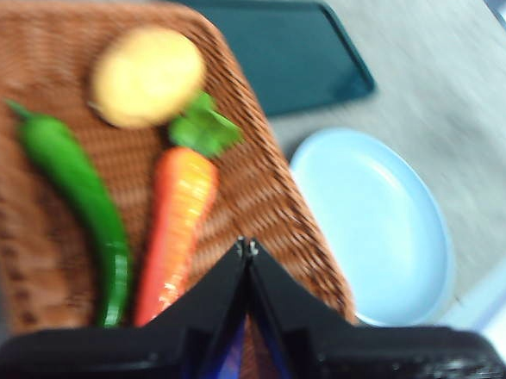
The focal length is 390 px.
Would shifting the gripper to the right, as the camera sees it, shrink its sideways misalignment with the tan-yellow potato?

No

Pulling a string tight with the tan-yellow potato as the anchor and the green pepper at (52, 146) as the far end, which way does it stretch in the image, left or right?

Left

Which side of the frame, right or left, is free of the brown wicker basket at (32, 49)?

Right

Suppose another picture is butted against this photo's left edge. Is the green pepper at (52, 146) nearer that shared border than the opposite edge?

Yes

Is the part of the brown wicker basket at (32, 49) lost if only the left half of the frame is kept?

No

